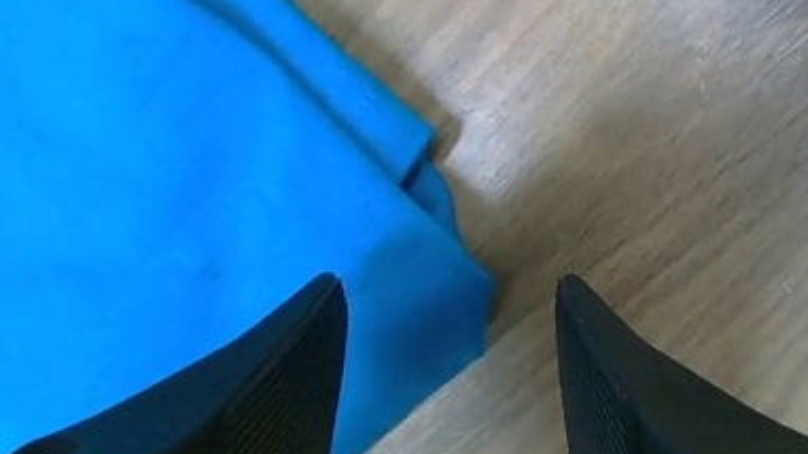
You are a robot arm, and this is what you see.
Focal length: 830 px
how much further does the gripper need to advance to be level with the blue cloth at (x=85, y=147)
About 3.3 cm, forward only.
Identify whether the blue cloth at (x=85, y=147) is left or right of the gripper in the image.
From what I can see, left.
